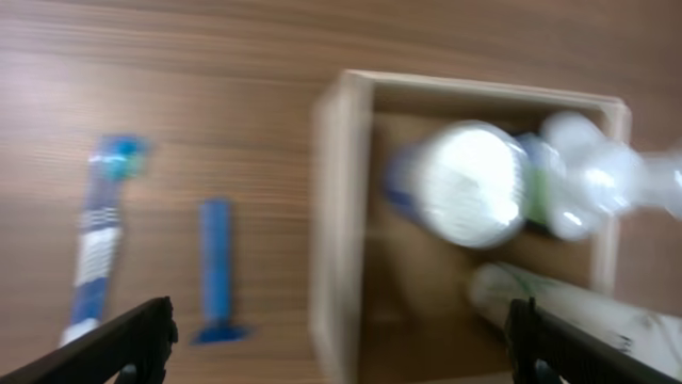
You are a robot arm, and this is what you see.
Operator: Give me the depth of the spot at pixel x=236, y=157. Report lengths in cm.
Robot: 26.9 cm
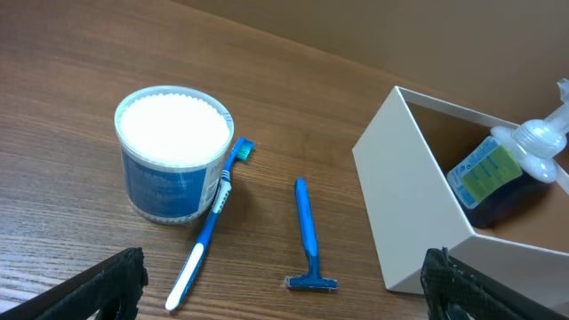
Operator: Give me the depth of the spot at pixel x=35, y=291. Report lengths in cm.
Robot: 17.8 cm
